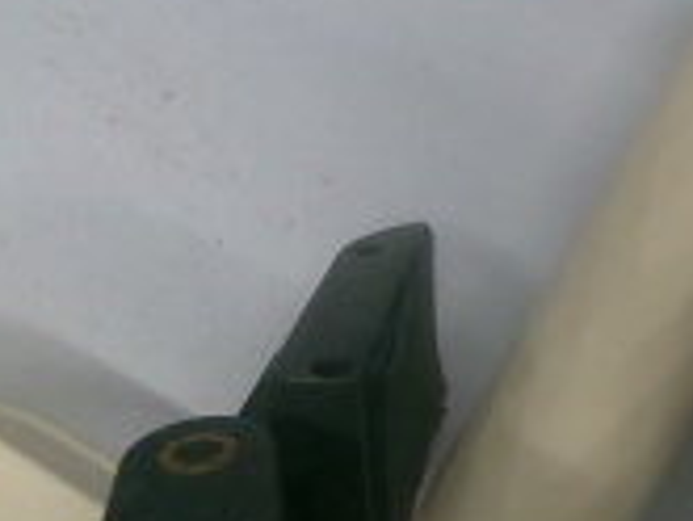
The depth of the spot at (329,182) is 12.0 cm.
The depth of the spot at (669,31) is 11.7 cm.
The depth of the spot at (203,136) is 12.5 cm.
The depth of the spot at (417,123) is 12.0 cm.
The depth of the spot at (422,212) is 11.7 cm.
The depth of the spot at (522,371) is 9.4 cm.
